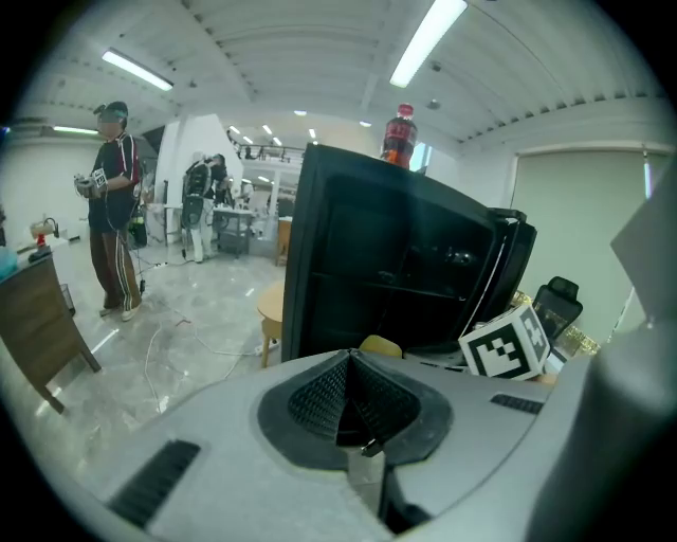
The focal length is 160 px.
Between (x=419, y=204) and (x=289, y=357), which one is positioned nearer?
(x=419, y=204)

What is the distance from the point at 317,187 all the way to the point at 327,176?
0.064ft

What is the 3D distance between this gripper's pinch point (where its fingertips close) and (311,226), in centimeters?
15.7

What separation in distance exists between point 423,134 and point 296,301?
10.731ft

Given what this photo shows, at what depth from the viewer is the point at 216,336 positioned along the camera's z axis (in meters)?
0.97

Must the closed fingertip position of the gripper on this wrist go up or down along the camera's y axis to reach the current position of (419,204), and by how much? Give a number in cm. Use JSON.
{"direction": "up", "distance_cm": 15.4}

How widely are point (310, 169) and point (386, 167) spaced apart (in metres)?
0.10

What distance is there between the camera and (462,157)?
2.05 meters

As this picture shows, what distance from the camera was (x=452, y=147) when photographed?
6.783ft

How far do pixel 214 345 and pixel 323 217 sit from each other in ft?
4.10

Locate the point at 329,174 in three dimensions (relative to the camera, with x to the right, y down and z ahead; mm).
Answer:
(-16, -124, 187)

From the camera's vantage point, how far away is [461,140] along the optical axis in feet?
6.34

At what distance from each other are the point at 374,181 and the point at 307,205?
0.312ft

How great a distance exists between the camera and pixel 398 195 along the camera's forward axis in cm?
21.1

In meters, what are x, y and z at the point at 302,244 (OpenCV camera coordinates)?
(-0.055, -0.036, 0.214)

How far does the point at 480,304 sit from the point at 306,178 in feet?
1.32

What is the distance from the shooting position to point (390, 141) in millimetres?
227

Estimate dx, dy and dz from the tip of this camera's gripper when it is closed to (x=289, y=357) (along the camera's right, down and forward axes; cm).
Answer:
(-10.9, 11.4, 16.8)

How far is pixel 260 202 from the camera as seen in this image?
284.6 cm

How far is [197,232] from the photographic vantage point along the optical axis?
1.80 meters

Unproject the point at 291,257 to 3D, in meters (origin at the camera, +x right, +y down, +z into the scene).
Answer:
(-0.071, -0.018, 0.220)

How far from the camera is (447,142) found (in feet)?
6.67
